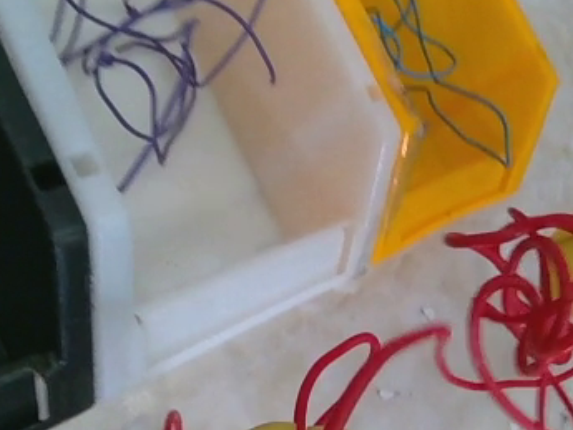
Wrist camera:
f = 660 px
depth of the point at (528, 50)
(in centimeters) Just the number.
30.7
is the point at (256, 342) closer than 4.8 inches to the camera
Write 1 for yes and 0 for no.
0
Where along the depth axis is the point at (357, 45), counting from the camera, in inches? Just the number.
9.3
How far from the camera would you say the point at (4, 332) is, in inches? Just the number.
8.1
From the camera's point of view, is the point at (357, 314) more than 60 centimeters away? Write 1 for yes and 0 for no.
0
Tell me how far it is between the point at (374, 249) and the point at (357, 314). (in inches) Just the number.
1.9
